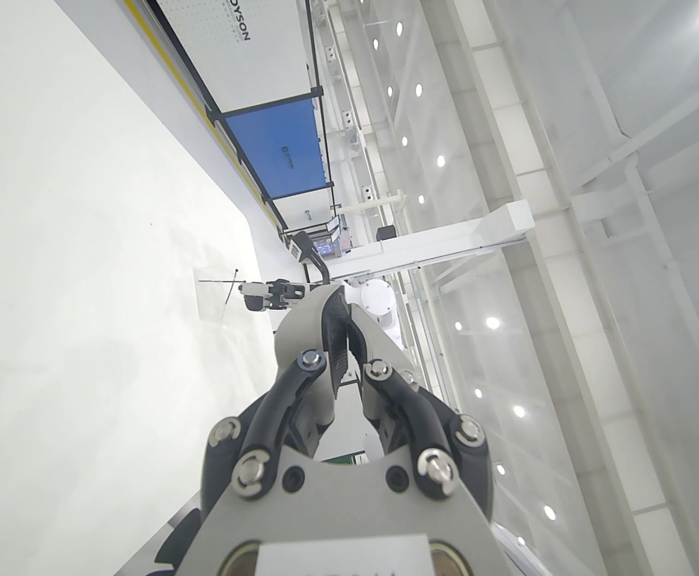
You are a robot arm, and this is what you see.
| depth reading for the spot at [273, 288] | 0.44m |
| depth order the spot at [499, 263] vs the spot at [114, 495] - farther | the spot at [499, 263] |
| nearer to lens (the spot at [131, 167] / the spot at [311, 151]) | the spot at [131, 167] |
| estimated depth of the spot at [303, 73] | 1.46m |
